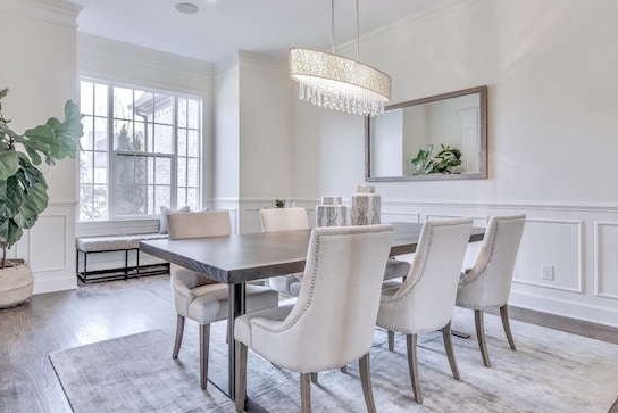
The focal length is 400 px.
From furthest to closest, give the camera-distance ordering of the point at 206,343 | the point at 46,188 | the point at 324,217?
the point at 46,188, the point at 324,217, the point at 206,343

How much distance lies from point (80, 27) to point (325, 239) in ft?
15.5

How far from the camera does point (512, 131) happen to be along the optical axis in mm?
3607

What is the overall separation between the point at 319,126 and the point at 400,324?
3.92 meters

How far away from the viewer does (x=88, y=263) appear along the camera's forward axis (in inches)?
188

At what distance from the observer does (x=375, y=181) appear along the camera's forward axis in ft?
15.5

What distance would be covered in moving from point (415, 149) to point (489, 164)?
0.80 meters

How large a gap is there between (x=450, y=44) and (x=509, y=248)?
2.47 metres

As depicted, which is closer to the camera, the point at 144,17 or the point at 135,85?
the point at 144,17

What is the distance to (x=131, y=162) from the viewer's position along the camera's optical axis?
5.26 meters

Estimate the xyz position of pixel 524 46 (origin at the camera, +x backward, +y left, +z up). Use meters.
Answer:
(-3.50, -1.89, 1.41)

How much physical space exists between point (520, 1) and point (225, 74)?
3.78 m

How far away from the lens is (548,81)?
11.1 feet

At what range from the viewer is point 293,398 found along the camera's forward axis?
204 centimetres

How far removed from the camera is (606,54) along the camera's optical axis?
10.1 feet

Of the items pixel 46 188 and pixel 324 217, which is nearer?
pixel 324 217

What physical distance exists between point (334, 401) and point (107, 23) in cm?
458

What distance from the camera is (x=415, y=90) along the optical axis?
4313mm

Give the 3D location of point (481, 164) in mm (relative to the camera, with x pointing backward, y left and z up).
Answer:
(-3793, -1627, 401)

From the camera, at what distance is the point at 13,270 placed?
136 inches

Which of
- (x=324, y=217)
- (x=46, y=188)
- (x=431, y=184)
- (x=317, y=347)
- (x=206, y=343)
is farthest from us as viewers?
(x=431, y=184)

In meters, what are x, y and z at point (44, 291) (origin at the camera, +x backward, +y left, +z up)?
(-3.99, 2.70, -0.87)
